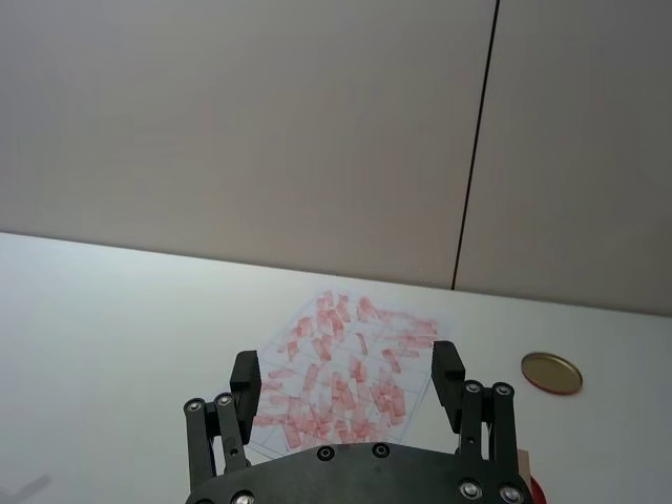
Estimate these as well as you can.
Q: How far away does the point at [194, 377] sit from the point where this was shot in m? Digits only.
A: 0.459
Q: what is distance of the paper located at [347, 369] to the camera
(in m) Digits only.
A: 0.476
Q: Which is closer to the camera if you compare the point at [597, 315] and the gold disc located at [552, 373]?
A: gold disc located at [552, 373]
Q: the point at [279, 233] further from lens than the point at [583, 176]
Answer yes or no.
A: yes
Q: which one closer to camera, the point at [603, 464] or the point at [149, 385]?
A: point at [603, 464]
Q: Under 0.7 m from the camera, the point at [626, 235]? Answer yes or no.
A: yes
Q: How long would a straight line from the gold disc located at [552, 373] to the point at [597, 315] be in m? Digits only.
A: 0.165
